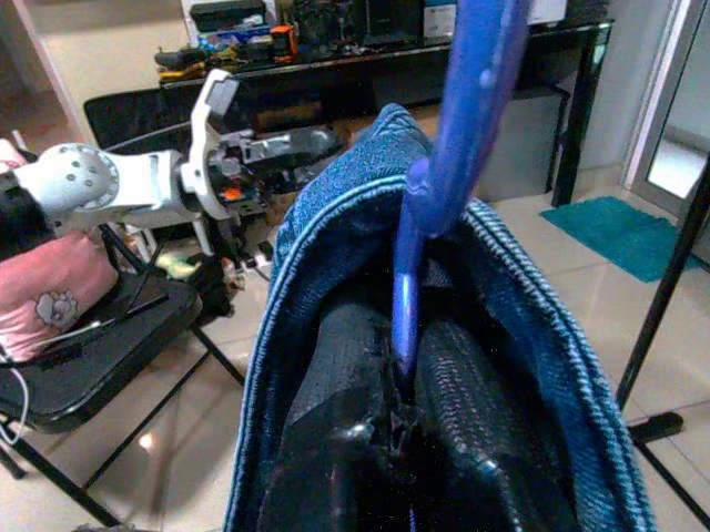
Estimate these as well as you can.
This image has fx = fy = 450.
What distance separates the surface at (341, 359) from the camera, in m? It's 0.068 m away.
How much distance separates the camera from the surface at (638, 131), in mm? Estimated at 1668 mm.
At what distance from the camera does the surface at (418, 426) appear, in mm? It's roughly 61 mm from the lens.
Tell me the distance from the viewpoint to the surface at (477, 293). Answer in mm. The camera is 76 mm from the surface at (477, 293).
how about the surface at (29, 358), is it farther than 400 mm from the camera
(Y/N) Y.
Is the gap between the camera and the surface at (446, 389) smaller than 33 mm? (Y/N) N.
